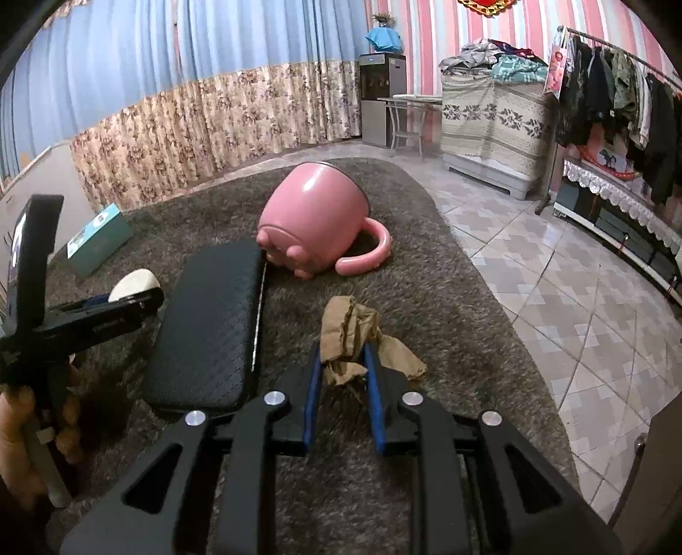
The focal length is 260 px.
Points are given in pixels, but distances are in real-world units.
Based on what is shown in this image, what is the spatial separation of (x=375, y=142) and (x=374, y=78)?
0.716m

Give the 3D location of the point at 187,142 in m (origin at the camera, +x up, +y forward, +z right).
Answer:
(1.181, 1.738, -1.318)

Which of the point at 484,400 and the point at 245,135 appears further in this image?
the point at 245,135

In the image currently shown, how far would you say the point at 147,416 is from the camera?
11.9cm

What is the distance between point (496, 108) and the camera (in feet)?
3.981

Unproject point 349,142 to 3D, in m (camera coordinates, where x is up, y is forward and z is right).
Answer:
(1.513, 2.606, 0.090)

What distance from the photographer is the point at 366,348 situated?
10.6 centimetres

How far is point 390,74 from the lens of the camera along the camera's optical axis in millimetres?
1918

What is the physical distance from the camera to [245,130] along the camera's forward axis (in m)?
2.031

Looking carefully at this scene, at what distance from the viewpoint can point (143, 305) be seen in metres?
0.159

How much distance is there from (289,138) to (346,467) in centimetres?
275.0

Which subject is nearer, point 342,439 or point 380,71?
point 342,439

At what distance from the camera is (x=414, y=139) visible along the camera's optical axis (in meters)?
2.296

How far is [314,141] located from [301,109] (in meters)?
0.380

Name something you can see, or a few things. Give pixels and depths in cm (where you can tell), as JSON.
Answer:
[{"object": "clothes rack", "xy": [618, 86]}, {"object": "crumpled brown paper", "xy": [350, 325], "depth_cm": 11.5}, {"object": "pink mug", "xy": [316, 214], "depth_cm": 18.1}, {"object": "black padded case", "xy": [209, 325], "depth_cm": 15.8}]

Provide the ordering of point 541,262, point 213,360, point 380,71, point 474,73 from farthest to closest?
point 380,71 → point 474,73 → point 541,262 → point 213,360

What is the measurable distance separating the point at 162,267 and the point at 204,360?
162mm

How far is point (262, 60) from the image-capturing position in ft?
5.484
